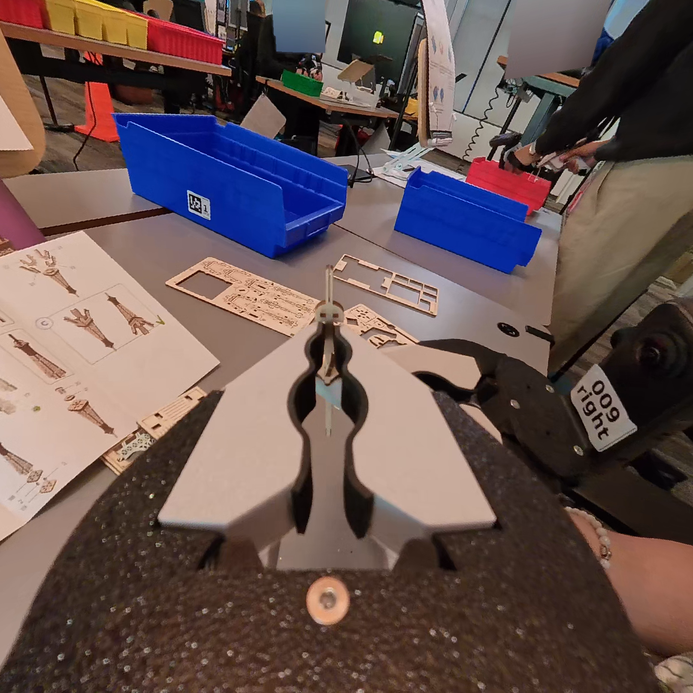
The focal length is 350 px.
How far is the open instruction booklet at (x=30, y=352) from where the picture was taken? (in centimetres)
22.6 cm

How far does the camera sit from the spire at (x=328, y=290)? (in centimetres)
14.7 cm

The person at (x=654, y=130) — depth? (in centimetres)
82.1 cm

how far is it the spire at (x=328, y=290) to the open instruction booklet at (x=30, y=352)
(in centimetres)
22.6 cm

The spot at (x=90, y=116) closer than 100 cm to the lens?
no

How far is the spot at (x=275, y=498) from where the picture was taken? (in centimetres)
6.6 cm

Tell me the distance from the viewpoint to the spot at (x=575, y=148). (in centimetres)
99.2 cm

i need the depth for the spot at (x=111, y=182)
(in centimetres)
55.0 cm

